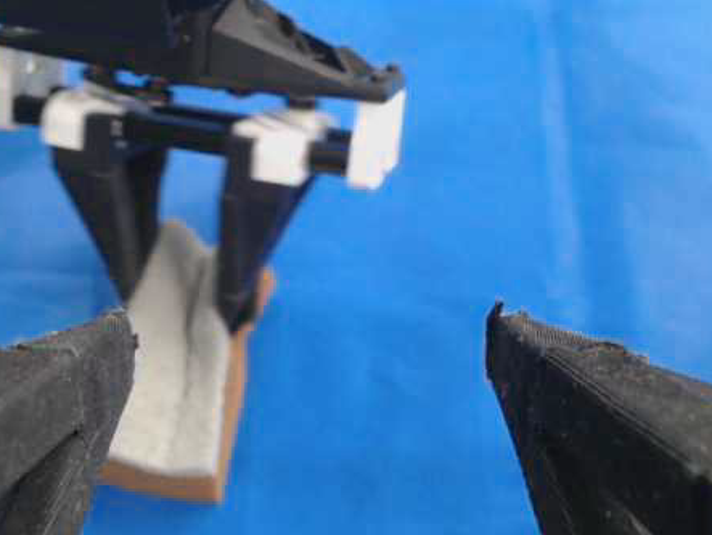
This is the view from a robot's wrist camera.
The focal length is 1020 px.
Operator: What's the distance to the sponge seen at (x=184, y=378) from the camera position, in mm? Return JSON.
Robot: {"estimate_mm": 370}
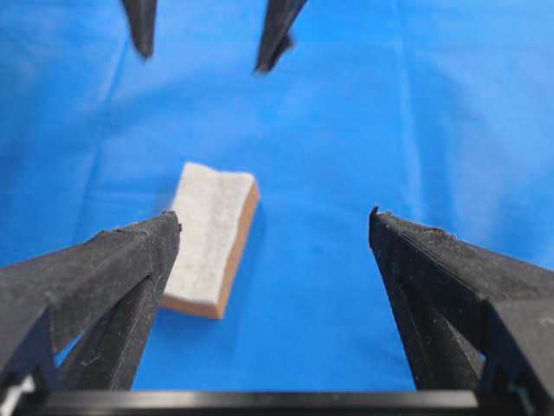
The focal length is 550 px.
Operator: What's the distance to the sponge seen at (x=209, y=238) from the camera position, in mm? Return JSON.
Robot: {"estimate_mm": 377}
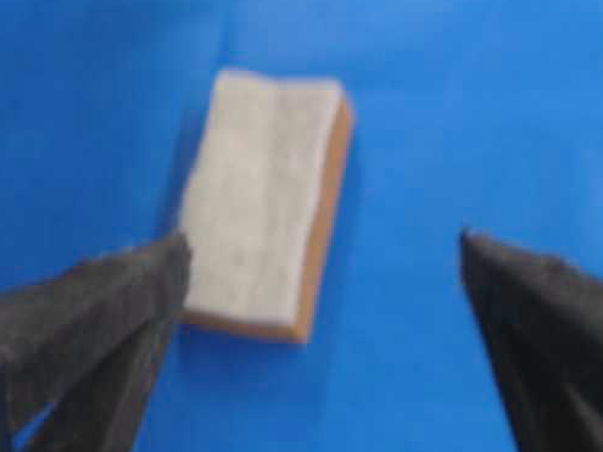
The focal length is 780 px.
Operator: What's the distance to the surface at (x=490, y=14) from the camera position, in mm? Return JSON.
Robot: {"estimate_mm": 346}
